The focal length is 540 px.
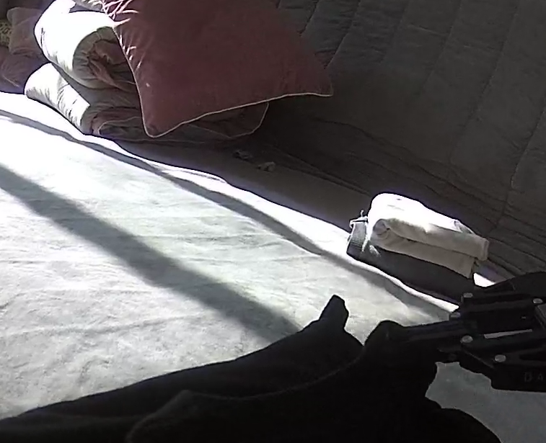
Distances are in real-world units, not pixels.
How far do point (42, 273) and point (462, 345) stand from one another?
0.32 m

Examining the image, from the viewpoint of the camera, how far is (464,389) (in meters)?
0.46

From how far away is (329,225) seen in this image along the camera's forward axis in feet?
2.95

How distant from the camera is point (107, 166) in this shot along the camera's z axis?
0.85m

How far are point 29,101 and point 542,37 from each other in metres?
1.38

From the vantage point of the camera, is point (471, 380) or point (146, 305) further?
point (471, 380)

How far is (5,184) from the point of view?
2.063 ft

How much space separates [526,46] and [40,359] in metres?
1.18

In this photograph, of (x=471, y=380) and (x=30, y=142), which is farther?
(x=30, y=142)

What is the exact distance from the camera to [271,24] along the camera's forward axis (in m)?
1.15

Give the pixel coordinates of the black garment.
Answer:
[229,423]

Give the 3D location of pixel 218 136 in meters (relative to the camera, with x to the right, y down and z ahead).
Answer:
(-0.125, -0.207, 1.303)

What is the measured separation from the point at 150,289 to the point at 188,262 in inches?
3.82

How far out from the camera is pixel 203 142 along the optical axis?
1.29m

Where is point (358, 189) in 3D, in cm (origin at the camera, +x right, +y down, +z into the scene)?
(19.6, -7.6, 123.6)

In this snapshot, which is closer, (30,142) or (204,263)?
(204,263)

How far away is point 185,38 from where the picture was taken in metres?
1.07

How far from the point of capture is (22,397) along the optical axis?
10.16 inches
